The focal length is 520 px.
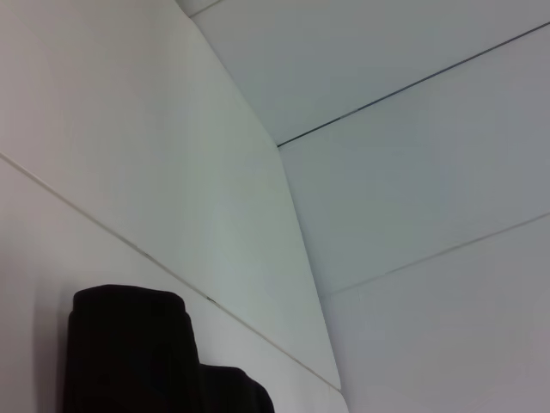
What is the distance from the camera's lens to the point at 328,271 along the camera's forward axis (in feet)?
3.388

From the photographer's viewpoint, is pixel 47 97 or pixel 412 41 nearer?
pixel 47 97

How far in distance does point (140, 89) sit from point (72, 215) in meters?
0.244

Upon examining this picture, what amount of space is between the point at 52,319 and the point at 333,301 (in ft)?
2.429

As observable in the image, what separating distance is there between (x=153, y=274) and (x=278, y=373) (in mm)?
265

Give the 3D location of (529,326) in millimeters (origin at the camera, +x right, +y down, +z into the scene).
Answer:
(411, 184, 835)

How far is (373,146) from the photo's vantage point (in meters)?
1.097

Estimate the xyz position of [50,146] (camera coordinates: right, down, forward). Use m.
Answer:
(-0.158, -0.046, 0.382)

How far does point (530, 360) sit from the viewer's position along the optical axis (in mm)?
815

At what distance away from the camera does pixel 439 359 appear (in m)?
0.876

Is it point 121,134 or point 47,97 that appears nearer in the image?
point 47,97

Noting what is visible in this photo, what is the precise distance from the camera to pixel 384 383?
90.0cm

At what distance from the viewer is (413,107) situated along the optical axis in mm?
1088

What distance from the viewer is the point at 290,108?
43.95 inches

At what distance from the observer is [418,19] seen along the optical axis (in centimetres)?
98.4

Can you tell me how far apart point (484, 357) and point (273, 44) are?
653 millimetres

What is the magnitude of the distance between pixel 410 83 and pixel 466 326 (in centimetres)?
51.0

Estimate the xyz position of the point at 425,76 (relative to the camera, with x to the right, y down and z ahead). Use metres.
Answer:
(0.323, -0.276, 1.089)

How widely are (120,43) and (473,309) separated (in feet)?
2.250

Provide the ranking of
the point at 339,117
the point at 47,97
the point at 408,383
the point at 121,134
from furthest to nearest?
the point at 339,117 → the point at 408,383 → the point at 121,134 → the point at 47,97

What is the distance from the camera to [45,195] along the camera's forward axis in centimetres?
35.4

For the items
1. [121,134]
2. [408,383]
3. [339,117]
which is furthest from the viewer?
[339,117]

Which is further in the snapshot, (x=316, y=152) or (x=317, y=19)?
(x=316, y=152)
